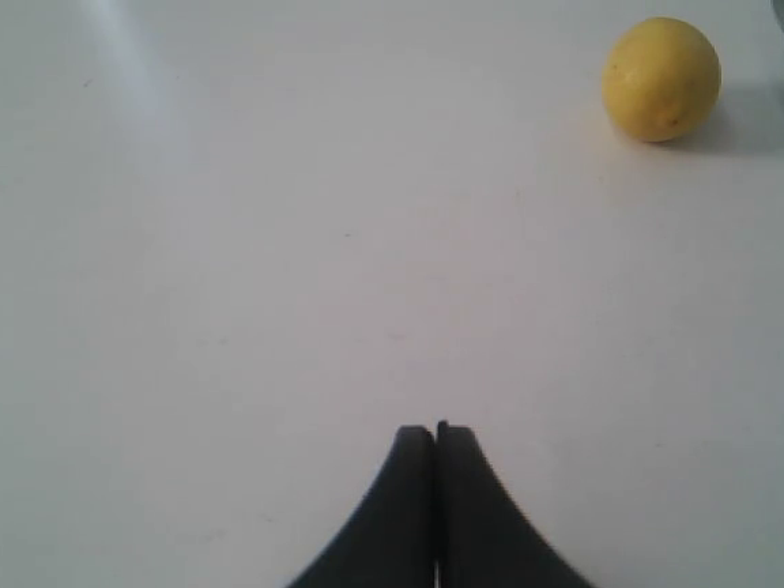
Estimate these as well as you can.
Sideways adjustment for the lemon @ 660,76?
Just about 10.8 centimeters to the right.

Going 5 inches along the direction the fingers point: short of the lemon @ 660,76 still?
yes

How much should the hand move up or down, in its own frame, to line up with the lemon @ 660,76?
It's 5.7 centimeters up.

